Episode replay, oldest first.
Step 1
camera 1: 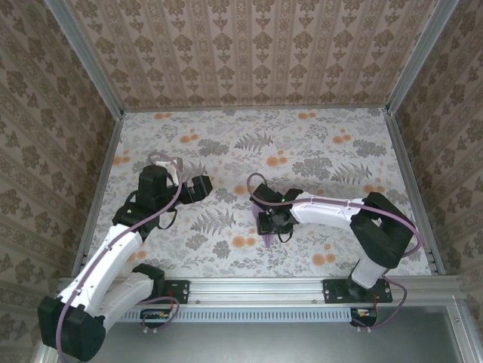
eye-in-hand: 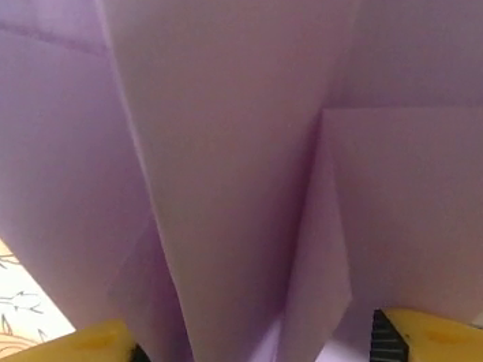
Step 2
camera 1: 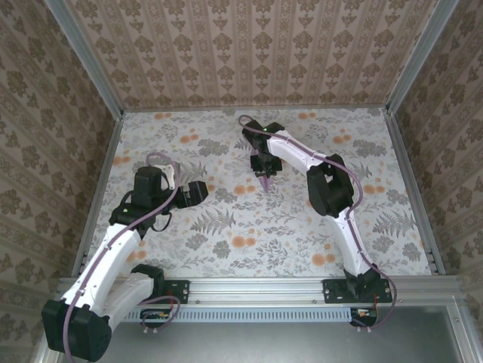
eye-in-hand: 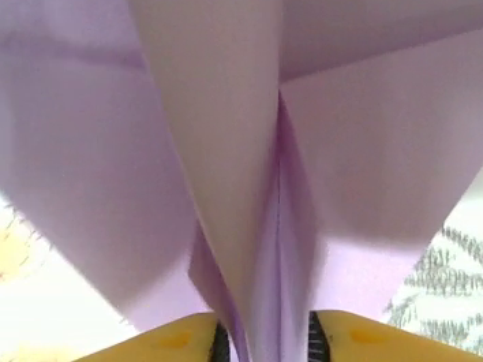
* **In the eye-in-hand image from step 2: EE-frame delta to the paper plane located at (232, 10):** 0.6 cm to the left, 5.2 cm up, 2.0 cm forward
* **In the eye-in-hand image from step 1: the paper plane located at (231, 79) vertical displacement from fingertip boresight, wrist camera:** 4.8 cm up
